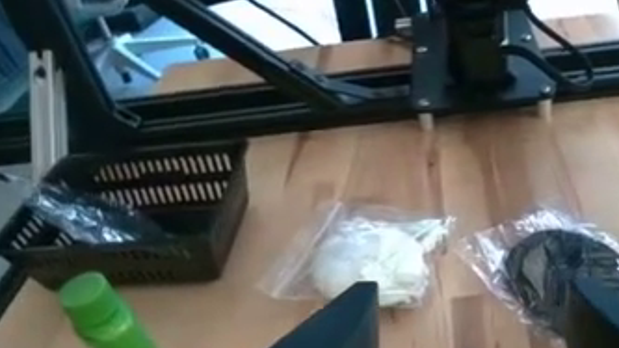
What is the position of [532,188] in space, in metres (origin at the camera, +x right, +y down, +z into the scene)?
(0.169, 0.011, 0.434)

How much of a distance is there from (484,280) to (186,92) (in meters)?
0.384

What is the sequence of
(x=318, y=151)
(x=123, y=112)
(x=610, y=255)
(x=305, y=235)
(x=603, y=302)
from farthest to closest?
(x=123, y=112)
(x=318, y=151)
(x=305, y=235)
(x=610, y=255)
(x=603, y=302)

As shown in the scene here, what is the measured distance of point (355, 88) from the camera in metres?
0.553

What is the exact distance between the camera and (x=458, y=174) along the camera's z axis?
0.470 meters

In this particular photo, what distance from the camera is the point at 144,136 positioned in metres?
0.595

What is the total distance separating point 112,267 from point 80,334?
0.123 metres

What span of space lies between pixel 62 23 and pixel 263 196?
0.222 metres

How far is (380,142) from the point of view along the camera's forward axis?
529mm

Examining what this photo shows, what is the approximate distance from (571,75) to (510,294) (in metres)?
0.254

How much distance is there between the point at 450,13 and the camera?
1.629ft

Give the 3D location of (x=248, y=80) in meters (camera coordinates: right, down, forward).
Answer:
(-0.061, -0.098, 0.667)

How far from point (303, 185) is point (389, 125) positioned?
0.103 meters

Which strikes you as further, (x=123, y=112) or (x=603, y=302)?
(x=123, y=112)

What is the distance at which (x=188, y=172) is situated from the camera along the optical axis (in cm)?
50.6

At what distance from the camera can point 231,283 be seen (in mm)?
430

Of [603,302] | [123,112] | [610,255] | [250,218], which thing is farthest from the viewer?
[123,112]

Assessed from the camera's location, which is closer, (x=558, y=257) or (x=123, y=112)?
(x=558, y=257)

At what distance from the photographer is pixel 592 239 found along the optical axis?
1.210 feet

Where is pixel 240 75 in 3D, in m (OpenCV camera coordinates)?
(-0.070, -0.107, 0.685)

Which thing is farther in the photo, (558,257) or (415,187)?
(415,187)

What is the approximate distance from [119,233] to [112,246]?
0.75 inches

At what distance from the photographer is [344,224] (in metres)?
0.427
